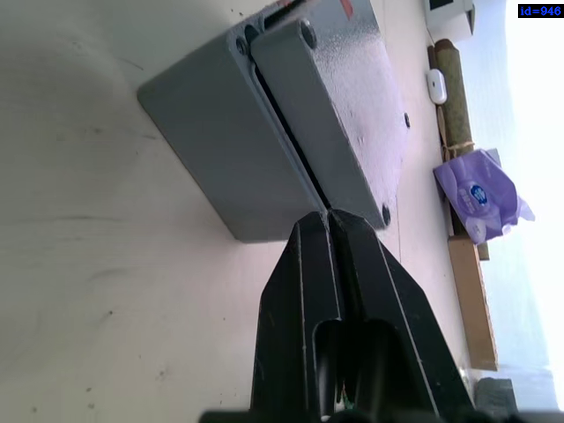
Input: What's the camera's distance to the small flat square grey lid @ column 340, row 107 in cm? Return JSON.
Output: {"result_cm": 9.9}
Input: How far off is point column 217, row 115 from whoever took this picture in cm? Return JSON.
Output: {"result_cm": 10.1}
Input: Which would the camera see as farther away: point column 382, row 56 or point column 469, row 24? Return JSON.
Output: {"result": "point column 469, row 24"}
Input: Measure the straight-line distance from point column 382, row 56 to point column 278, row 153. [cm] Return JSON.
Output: {"result_cm": 8.7}
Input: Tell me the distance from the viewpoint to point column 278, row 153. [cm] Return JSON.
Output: {"result_cm": 10.3}
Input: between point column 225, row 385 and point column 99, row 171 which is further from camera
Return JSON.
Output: {"result": "point column 225, row 385"}
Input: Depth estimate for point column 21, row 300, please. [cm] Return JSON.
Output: {"result_cm": 7.6}
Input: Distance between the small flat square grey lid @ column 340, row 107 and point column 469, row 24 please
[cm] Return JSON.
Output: {"result_cm": 66.7}
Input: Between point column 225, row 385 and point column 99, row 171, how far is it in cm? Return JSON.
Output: {"result_cm": 8.3}
